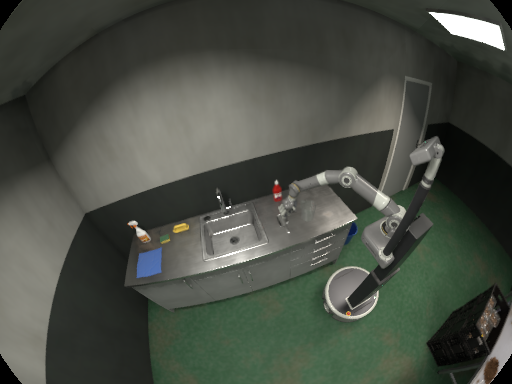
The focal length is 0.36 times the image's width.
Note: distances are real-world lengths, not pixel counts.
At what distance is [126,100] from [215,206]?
1.20 meters

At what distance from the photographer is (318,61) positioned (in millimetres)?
1118

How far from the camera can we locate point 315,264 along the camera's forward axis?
1788mm

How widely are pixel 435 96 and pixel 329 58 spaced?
2.33m

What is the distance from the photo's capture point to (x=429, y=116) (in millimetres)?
1791

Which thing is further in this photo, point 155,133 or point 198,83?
point 155,133

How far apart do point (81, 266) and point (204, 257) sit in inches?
47.96

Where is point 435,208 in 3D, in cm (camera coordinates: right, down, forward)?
(332.8, 30.6, 220.7)

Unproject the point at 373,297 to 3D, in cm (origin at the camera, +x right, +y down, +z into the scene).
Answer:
(118.0, 105.9, 135.1)

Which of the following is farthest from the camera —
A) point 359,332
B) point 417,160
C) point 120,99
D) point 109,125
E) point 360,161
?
point 360,161

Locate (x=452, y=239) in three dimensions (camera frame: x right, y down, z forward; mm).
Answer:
(3226, 780, 1659)

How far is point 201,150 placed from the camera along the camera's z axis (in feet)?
4.38

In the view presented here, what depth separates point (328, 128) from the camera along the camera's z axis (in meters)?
1.52

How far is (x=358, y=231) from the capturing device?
7.527ft

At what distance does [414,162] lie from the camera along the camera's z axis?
16.90 inches

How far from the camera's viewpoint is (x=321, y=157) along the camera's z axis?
169.3 centimetres

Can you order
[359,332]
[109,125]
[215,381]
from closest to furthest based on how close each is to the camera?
[109,125] < [215,381] < [359,332]

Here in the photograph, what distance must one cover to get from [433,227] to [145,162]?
395.1cm

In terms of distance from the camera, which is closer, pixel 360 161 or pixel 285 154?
pixel 285 154

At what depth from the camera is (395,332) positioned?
1.14 meters

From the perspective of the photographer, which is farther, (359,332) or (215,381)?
(359,332)

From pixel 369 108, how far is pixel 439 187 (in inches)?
123.19

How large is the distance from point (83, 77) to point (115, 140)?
1.904 feet
